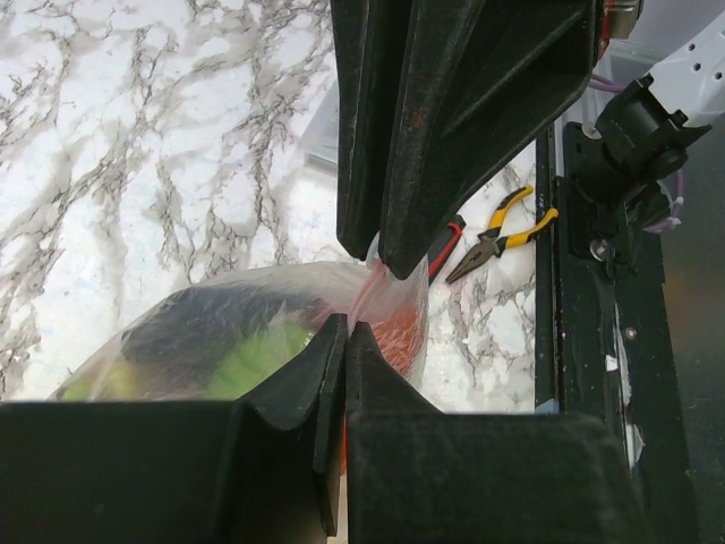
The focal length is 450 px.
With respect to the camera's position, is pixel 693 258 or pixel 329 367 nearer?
pixel 329 367

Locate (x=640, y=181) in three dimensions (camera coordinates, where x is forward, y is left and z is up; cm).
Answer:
(46.0, -28.8, 10.0)

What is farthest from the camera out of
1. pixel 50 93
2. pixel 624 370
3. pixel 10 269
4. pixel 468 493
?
pixel 50 93

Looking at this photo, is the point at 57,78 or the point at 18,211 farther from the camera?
the point at 57,78

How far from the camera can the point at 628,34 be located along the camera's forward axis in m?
0.12

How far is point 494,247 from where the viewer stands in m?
0.48

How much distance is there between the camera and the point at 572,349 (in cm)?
45.4

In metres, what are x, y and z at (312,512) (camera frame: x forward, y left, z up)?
(0.069, 0.008, -0.037)

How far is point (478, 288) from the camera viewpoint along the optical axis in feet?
1.53

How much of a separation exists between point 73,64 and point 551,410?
2.143ft

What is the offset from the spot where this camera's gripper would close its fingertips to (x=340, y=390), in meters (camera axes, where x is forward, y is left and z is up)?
(-0.054, -0.001, -0.005)

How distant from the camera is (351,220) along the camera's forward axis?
0.12m

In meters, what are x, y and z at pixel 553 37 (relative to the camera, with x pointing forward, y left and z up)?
(0.107, -0.046, 0.059)

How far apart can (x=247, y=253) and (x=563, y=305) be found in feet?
1.10

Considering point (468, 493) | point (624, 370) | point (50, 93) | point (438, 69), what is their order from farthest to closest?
point (50, 93), point (624, 370), point (438, 69), point (468, 493)

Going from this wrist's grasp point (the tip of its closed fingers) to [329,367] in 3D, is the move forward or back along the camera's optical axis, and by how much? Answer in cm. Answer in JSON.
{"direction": "back", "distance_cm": 5.0}

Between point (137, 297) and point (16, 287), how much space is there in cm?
10.7

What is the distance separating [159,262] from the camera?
43.0cm

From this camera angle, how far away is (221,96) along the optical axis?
0.52 meters

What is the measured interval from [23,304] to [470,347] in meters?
0.42

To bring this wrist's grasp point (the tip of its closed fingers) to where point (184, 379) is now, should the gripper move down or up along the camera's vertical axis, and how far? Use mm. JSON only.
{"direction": "down", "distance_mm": 34}

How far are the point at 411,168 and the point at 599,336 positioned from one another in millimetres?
439

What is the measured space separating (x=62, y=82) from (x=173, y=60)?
125 mm

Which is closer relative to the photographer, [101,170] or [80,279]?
[80,279]

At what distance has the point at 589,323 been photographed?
467 mm

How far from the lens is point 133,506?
0.097ft

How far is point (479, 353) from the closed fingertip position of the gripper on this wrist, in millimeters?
317
